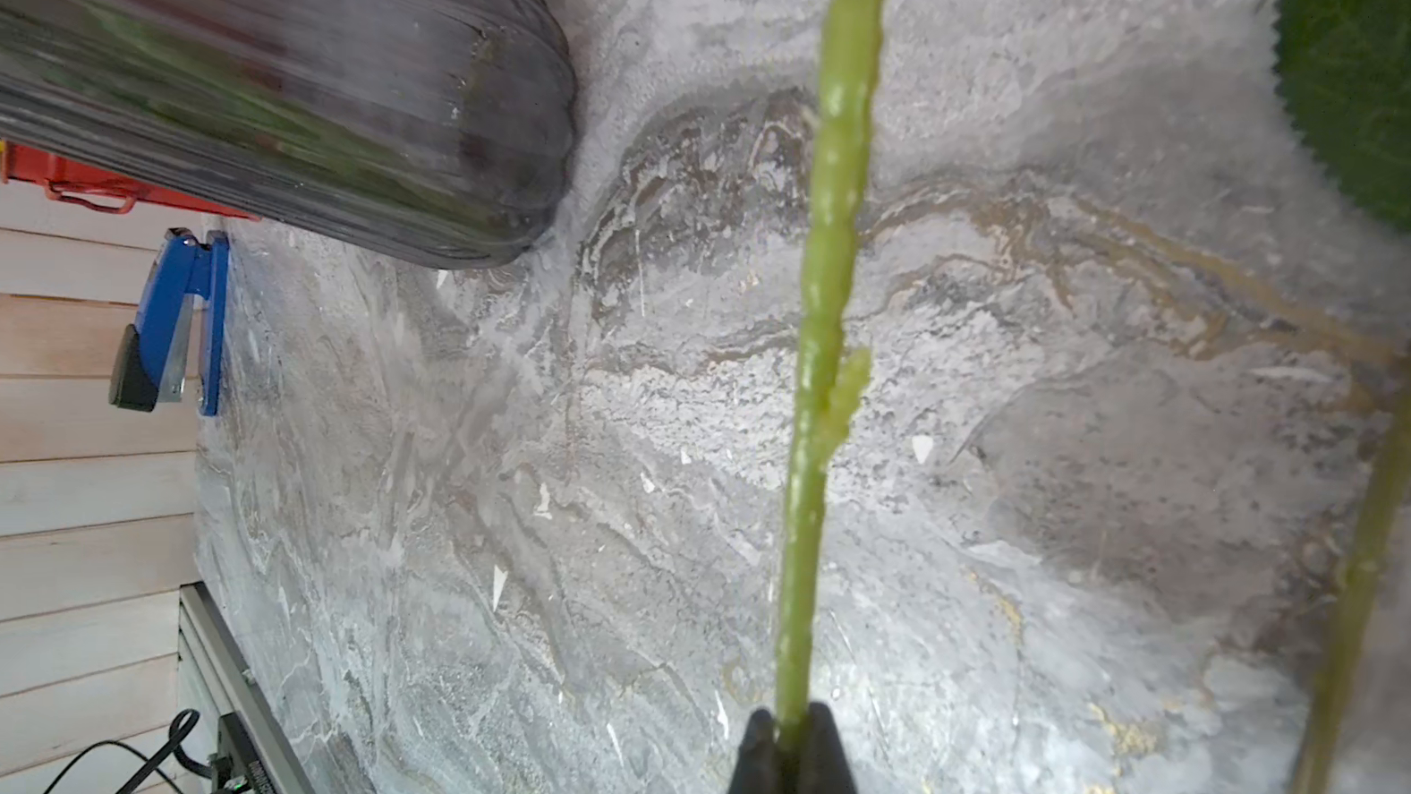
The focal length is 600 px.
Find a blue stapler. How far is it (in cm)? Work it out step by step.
Pixel: (192, 267)
Edges: (163, 401), (179, 228)
Size in the image = sqrt((179 - 163)^2 + (401 - 228)^2) = 174 px
True size ≈ 13.8 cm
Depth = focal length * true size / size in the image = 600 * 13.8 / 174 = 47.6 cm
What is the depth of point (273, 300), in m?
0.429
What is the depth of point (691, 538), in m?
0.183
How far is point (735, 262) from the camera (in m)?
0.171
